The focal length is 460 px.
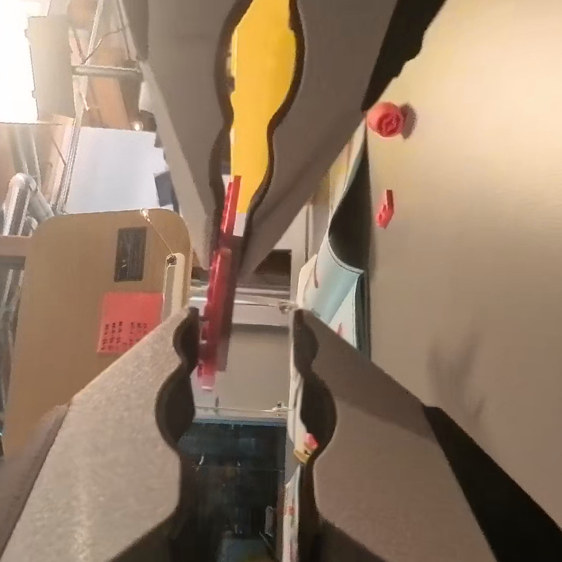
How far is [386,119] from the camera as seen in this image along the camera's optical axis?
27.5 cm

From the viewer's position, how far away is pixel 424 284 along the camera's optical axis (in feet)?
0.726

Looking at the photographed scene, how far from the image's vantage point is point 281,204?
14.9 centimetres

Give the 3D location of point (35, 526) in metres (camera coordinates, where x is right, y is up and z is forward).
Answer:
(-0.037, -0.037, 0.062)

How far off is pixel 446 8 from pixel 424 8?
12.8cm

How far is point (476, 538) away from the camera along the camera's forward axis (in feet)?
0.214

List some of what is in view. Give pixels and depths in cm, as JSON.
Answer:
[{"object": "booklet", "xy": [333, 288], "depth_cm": 35.2}, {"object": "plate", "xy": [218, 306], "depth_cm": 13.9}, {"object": "wooden board", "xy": [84, 288], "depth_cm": 57.8}]

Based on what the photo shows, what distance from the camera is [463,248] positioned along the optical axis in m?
0.188

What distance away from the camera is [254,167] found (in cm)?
53.7

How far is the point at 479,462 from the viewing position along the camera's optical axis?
8.0cm

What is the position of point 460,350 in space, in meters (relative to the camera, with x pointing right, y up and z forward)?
(0.067, -0.029, 0.177)

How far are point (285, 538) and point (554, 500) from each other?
1.673 feet

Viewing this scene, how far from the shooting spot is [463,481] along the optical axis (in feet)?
0.248

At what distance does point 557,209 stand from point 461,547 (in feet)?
0.346
